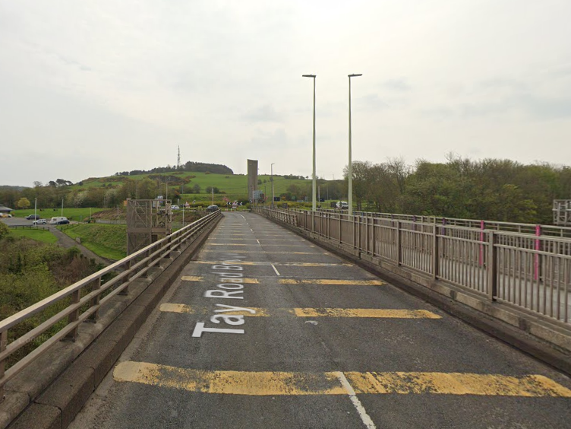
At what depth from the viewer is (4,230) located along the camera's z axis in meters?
70.5

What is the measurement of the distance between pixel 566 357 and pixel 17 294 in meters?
34.5

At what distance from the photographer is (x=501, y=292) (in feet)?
21.7

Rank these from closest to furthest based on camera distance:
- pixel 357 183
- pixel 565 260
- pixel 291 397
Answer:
pixel 291 397, pixel 565 260, pixel 357 183

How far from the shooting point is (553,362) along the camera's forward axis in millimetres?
4988

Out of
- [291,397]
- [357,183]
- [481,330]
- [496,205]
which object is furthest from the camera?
[357,183]

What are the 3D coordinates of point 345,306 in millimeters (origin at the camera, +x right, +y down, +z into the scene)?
(1226, 1901, 7893)

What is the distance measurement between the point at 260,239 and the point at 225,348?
56.9ft

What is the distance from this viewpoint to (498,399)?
4.16 meters

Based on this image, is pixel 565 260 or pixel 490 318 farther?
pixel 490 318

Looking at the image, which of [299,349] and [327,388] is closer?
[327,388]

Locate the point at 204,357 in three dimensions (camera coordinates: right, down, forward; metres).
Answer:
(-1.11, 1.94, 5.11)

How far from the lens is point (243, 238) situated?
2355 centimetres

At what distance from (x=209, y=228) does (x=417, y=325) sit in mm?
21695

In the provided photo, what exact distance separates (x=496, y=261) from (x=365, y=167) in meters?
53.1

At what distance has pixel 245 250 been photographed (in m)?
17.3

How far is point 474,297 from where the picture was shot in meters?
7.05

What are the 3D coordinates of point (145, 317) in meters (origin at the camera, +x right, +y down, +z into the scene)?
(-2.47, 1.82, 6.58)

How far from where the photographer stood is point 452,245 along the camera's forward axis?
810 centimetres

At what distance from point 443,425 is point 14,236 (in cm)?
8454

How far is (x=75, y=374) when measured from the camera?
393 centimetres

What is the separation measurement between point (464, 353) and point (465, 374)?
776mm

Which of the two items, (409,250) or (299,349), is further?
(409,250)
